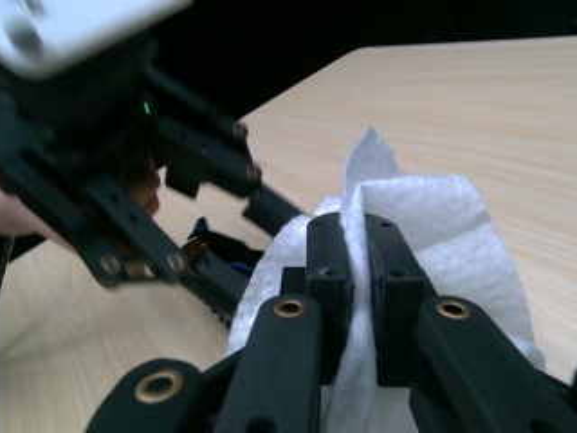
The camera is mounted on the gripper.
distance from camera to pixel 87,31 ... 10.9 cm
depth of pixel 202,260 ... 15.5 cm
pixel 260,152 distance to camera ... 45.3 cm
shallower of pixel 105,172 and pixel 294,311 ... pixel 294,311
